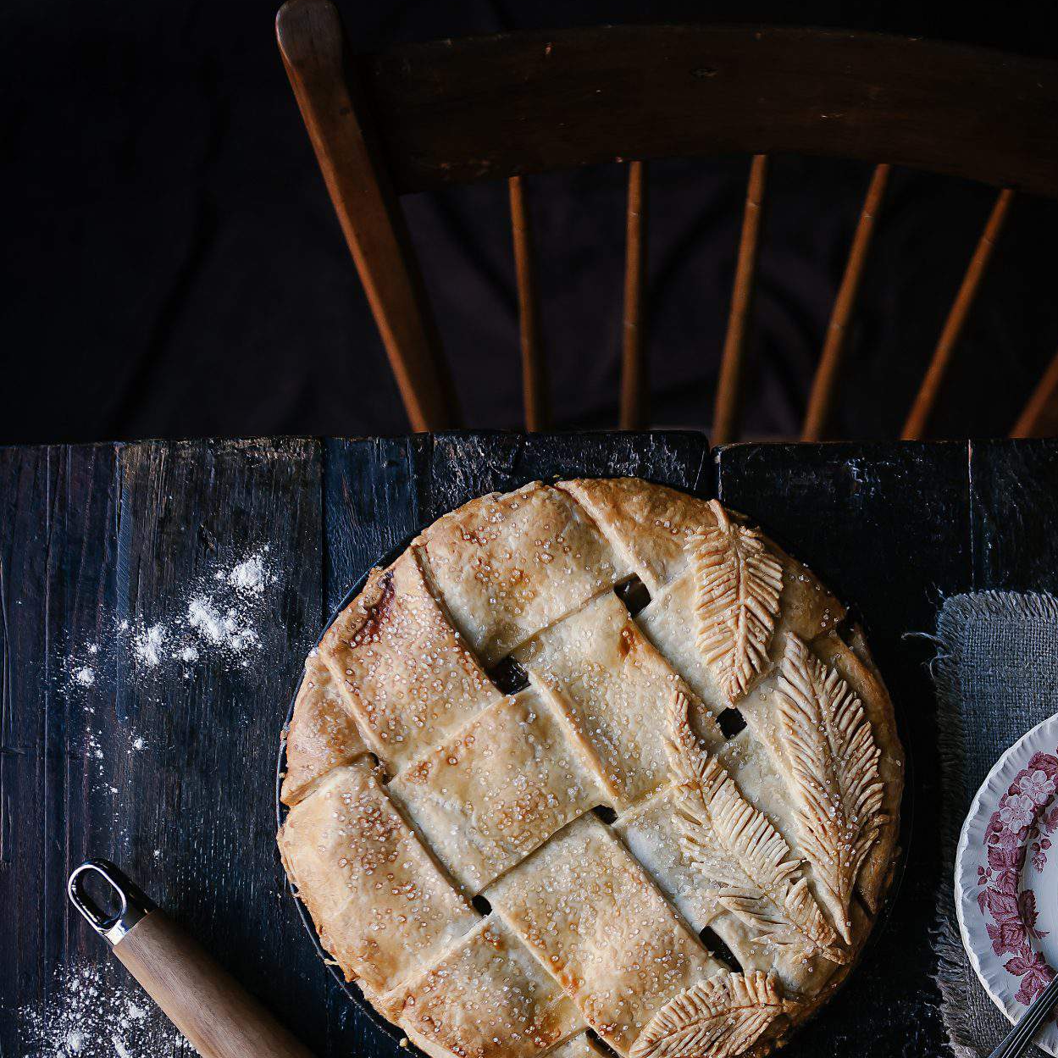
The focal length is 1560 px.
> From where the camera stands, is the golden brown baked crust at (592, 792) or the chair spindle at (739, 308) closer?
The golden brown baked crust
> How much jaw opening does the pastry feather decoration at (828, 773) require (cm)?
3.4cm
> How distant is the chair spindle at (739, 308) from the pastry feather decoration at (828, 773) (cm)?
23.8cm
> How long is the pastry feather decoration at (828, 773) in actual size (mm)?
122mm
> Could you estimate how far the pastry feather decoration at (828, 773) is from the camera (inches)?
23.8in
